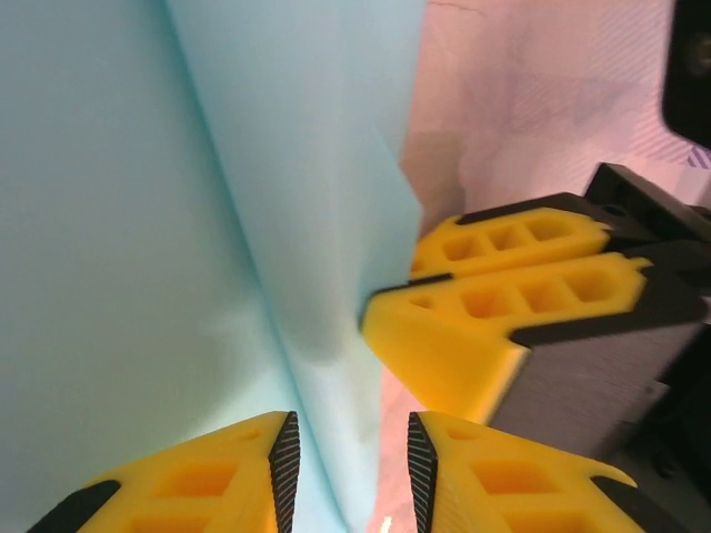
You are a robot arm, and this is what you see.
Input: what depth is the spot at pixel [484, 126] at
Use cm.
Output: 13.5 centimeters
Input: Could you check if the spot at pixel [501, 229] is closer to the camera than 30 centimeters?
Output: yes
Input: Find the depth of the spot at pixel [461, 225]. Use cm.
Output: 12.5 centimeters
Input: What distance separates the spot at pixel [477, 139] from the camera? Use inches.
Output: 5.3 inches
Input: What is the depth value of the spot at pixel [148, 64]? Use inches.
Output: 2.4 inches
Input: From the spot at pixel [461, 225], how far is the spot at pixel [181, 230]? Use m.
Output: 0.079 meters
